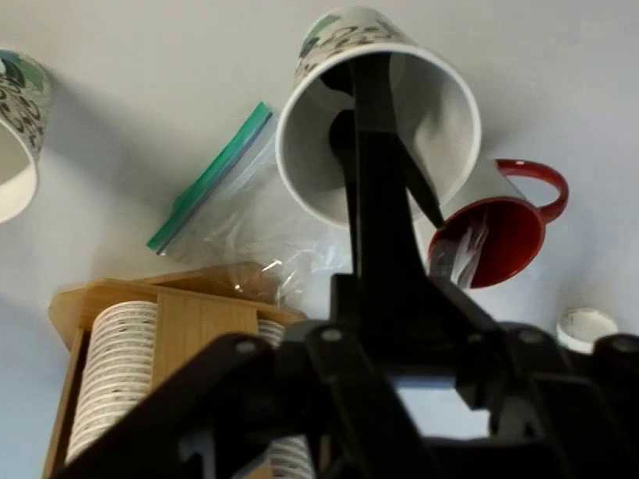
Which is closer: pixel [517, 235], pixel [12, 8]? Answer in a sentence.
Answer:
It looks like pixel [12, 8] is nearer.
Which is nearest the camera out of pixel [504, 69] and pixel [439, 417]? Answer in a sentence.
Answer:
It's pixel [504, 69].
Find the depth of the zip bag located at [208, 180]. Tell me briefly.
Answer:
Maybe 47.9 cm.
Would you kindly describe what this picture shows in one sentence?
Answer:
A black robotic gripper reaches into a patterned white cup above a pale surface, with a red-handled mug, a clear zip bag, another cup and a wooden holder of stacked white items nearby.
Measure pixel [12, 8] to the zip bag located at [208, 180], straight line. Tell me briefly.
Answer:
18.6 cm or so.
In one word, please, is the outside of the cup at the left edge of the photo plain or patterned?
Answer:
Patterned
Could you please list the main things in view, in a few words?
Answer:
Cups, a red-handled mug, a zip bag, a wooden holder, a black gripper
